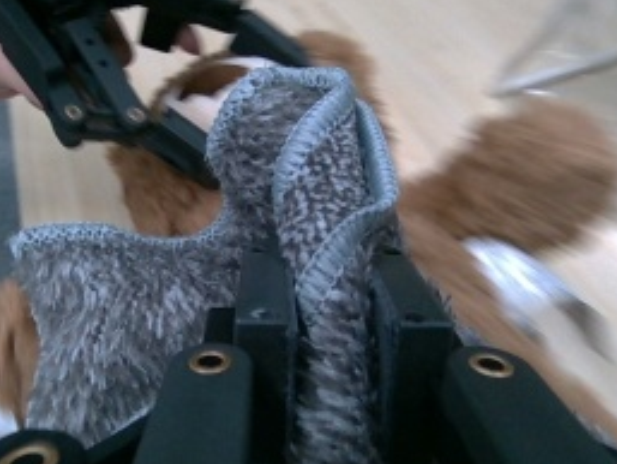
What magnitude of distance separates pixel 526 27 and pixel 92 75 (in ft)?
1.294

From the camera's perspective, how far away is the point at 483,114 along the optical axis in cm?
38.6

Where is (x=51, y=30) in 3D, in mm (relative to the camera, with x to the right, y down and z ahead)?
(-100, -79, 196)

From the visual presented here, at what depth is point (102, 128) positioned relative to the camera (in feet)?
0.628

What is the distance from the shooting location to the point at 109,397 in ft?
0.288

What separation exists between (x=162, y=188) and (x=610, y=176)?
166 mm

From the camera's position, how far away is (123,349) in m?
0.093

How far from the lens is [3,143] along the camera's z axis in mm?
1393

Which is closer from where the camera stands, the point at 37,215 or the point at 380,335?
the point at 380,335

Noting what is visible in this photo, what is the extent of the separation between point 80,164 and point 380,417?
33.4 centimetres

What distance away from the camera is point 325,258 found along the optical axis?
0.290 feet

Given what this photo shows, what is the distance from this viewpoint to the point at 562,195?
193 mm

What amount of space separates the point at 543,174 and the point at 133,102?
0.500 ft

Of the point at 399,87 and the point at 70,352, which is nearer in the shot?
the point at 70,352

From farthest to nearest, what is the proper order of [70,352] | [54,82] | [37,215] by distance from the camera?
1. [37,215]
2. [54,82]
3. [70,352]

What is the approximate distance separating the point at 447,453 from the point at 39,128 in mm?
397

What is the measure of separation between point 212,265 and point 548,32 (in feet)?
1.449

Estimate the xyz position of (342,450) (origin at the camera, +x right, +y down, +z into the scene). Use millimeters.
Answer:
(5, 31, 74)

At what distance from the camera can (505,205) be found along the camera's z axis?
0.665 ft

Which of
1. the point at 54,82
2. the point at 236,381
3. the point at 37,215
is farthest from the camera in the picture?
the point at 37,215

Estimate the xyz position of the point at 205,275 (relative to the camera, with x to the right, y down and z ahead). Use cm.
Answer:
(-2.2, 0.9, 10.9)

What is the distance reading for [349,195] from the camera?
0.316 feet
